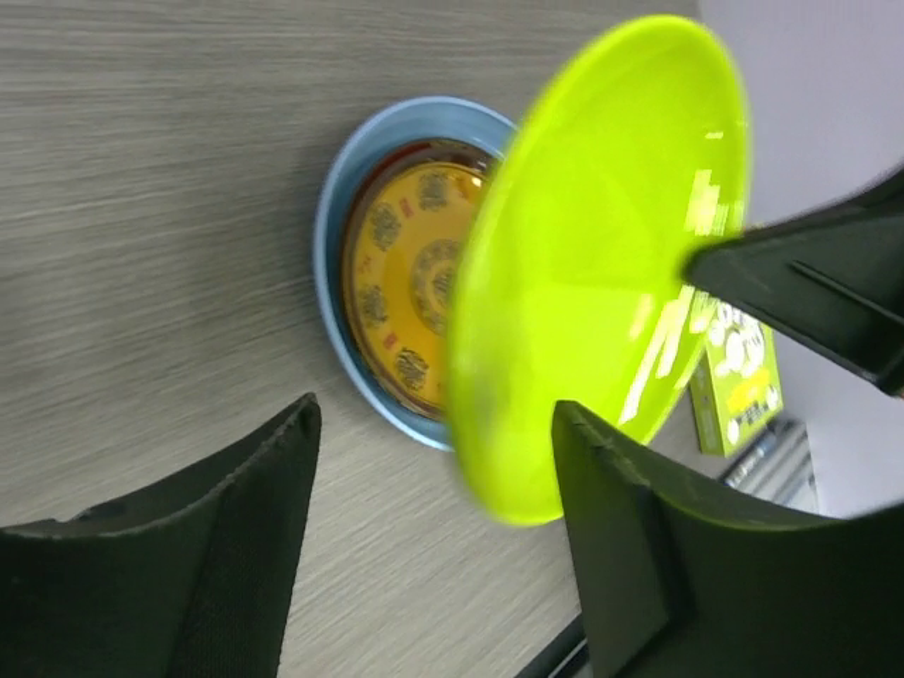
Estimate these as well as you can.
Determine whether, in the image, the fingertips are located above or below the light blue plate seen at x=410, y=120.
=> Below
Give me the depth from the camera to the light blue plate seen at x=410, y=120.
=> 29.2 cm
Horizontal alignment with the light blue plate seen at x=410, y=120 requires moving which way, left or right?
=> Left
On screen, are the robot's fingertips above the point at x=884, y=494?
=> Yes
